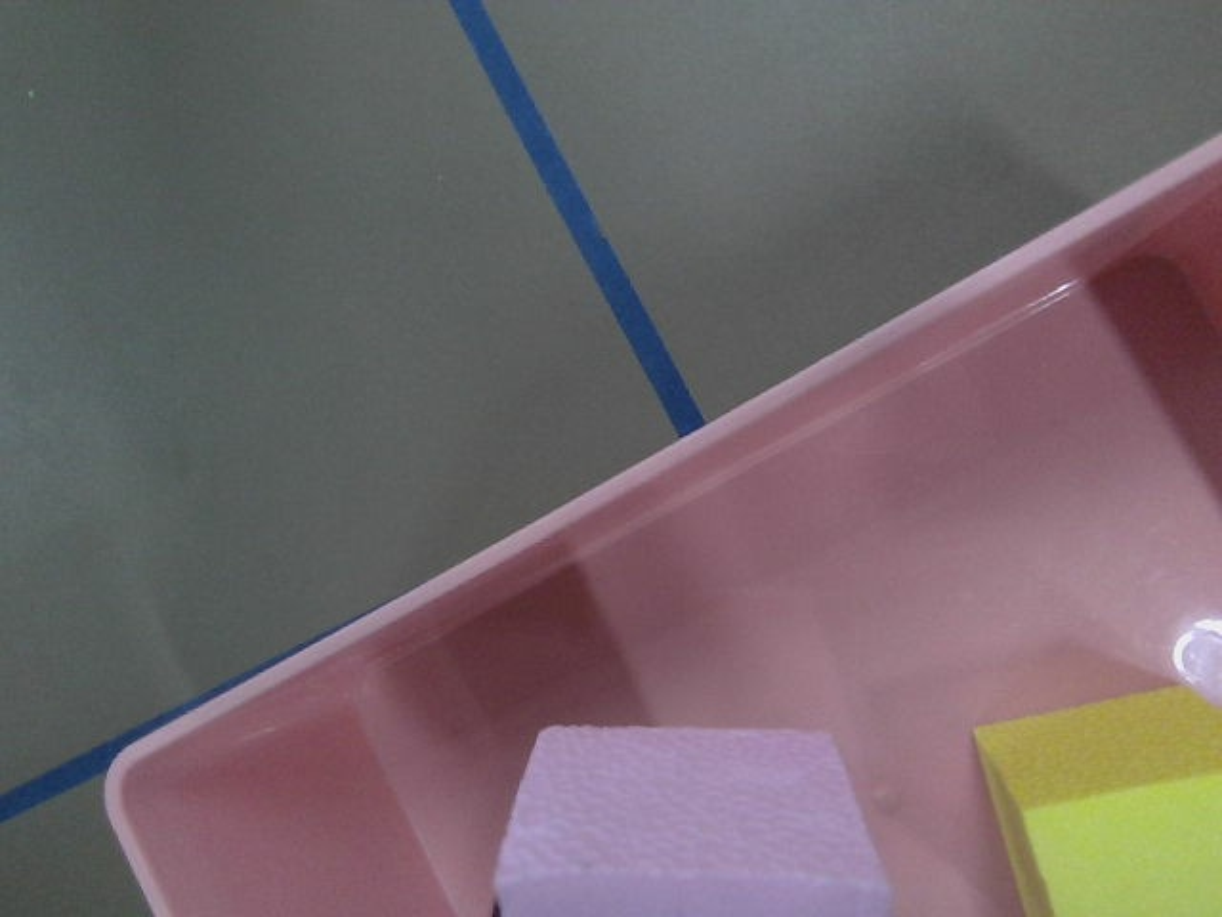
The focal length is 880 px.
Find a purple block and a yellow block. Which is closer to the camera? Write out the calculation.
Purple block: pixel (642, 822), depth ~ 10.8 cm
Yellow block: pixel (1104, 791), depth ~ 20.7 cm
Depths: 10.8 < 20.7
Closer to the camera: purple block
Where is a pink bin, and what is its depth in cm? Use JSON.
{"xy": [957, 530], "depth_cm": 27.1}
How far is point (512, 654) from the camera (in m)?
0.30
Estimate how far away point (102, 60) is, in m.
0.34
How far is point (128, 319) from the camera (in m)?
0.34
